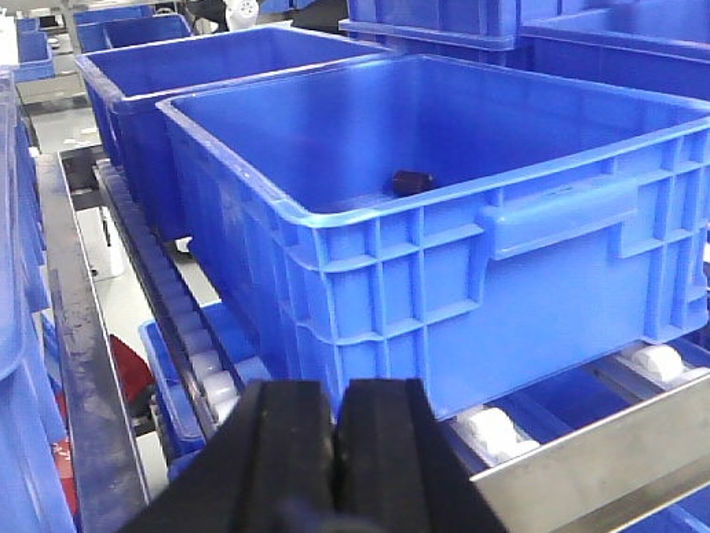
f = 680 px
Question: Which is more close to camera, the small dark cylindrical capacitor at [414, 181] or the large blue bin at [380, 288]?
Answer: large blue bin

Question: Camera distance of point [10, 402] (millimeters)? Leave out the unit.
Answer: 259

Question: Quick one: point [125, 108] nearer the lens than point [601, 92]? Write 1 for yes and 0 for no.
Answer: 0

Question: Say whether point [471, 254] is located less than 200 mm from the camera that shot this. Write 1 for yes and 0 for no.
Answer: 0

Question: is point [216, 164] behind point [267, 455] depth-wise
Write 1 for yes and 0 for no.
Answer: 1

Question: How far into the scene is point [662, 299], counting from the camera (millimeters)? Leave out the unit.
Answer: 506

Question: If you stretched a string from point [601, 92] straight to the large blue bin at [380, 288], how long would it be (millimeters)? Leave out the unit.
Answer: 291

